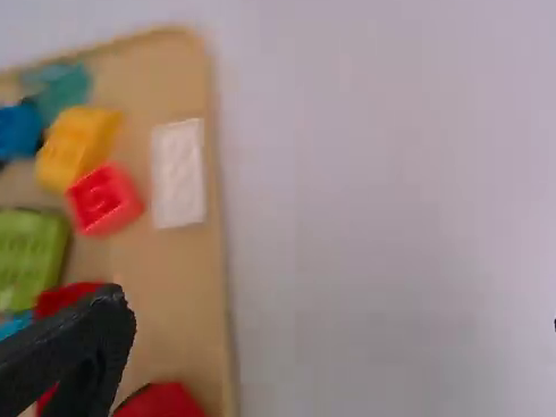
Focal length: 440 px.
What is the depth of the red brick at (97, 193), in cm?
26.3
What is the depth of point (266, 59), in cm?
29.4
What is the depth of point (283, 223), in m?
0.258
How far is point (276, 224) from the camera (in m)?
0.259
